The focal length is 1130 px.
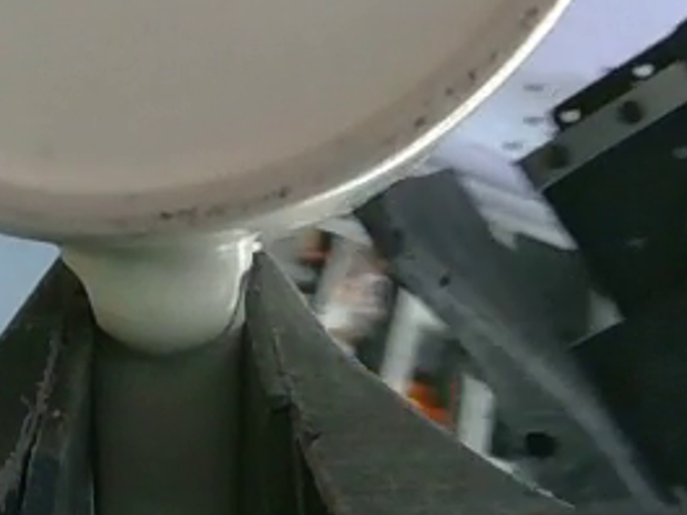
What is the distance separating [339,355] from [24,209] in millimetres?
32

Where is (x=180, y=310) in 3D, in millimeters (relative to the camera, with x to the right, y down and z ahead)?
(-16, 5, 112)

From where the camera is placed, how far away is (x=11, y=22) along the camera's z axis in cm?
9.5

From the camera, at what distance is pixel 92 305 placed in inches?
4.46

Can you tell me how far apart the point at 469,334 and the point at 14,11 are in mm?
147

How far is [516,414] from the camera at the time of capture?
0.252m

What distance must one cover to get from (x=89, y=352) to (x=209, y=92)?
0.029m

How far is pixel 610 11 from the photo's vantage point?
2.997 feet

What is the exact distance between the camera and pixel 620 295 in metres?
0.279

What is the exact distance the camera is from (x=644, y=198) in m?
0.275

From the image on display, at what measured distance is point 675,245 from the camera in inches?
10.86

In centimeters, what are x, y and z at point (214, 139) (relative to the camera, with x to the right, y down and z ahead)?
(-1.1, -1.0, 9.6)

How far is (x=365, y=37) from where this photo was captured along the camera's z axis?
96 mm

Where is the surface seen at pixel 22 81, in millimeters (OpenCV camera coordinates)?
(-28, -15, 96)

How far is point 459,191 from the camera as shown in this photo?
0.247 metres
